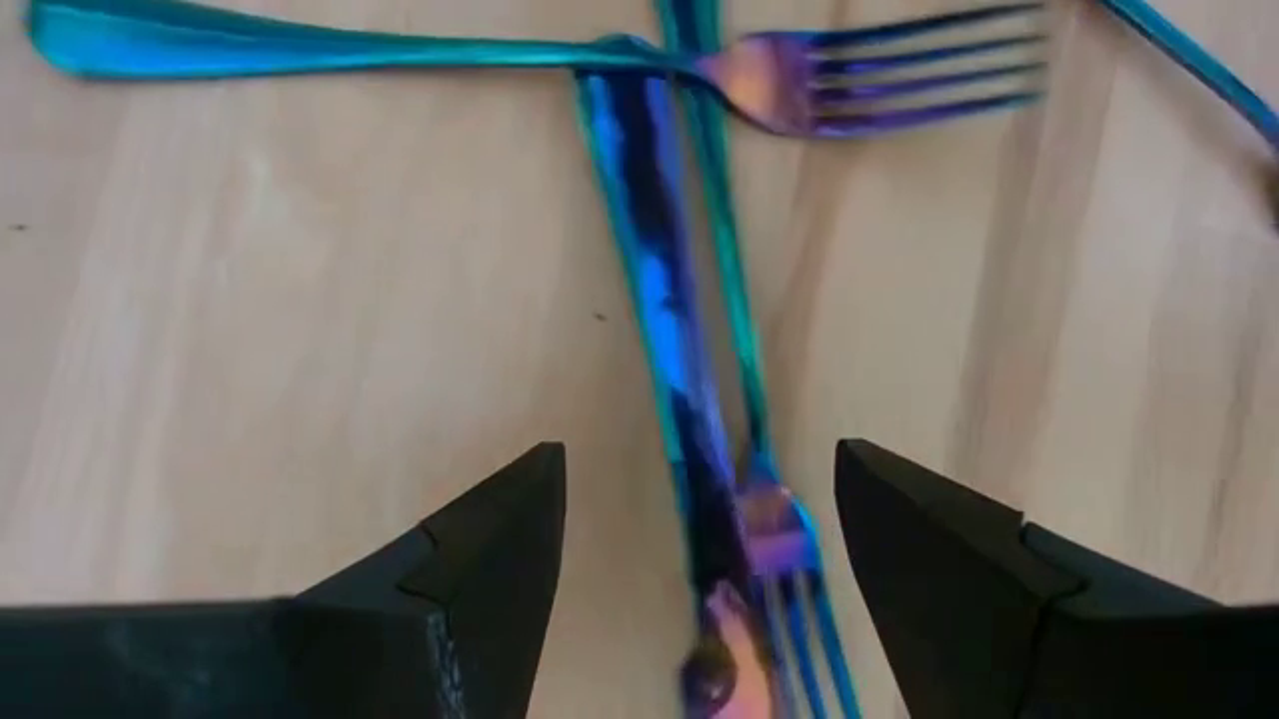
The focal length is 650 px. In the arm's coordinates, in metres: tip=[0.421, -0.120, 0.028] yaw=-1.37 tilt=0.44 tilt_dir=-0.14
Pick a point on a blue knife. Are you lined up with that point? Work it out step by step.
Blue knife: at (662, 380)
Where the gripper would land: (671, 464)
Offset right in the picture: about -0.002 m
Offset up in the picture: about 0.018 m
Picture right, in the arm's axes = (cos(yaw), sin(yaw)) = (cos(-1.37), sin(-1.37)) = (0.199, -0.980)
Picture up, in the arm's axes = (-sin(yaw), cos(yaw)) = (0.980, 0.199)
Move = offset right * picture right + offset up * picture up = -0.002 * (0.199, -0.980) + 0.018 * (0.980, 0.199) = (0.017, 0.006) m
Target = tip + move = (0.421, -0.120) + (0.017, 0.006) = (0.438, -0.114) m
Distance to move = sqrt(0.017^2 + 0.006^2) = 0.018 m
Lined up (within 0.02 m)? 0.018 < 0.02, so yes
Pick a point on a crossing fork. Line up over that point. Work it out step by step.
Crossing fork: at (764, 82)
Where the gripper would land: (671, 464)
Offset right in the picture: about 0.021 m
Offset up in the picture: about 0.085 m
Picture right, in the arm's axes = (cos(yaw), sin(yaw)) = (cos(-1.37), sin(-1.37)) = (0.199, -0.980)
Picture up, in the arm's axes = (-sin(yaw), cos(yaw)) = (0.980, 0.199)
Move = offset right * picture right + offset up * picture up = 0.021 * (0.199, -0.980) + 0.085 * (0.980, 0.199) = (0.087, -0.004) m
Target = tip + move = (0.421, -0.120) + (0.087, -0.004) = (0.508, -0.124) m
Distance to move = sqrt(0.087^2 + (-0.004)^2) = 0.087 m
Lined up to begin with (within 0.02 m)? 0.087 >= 0.02, so no
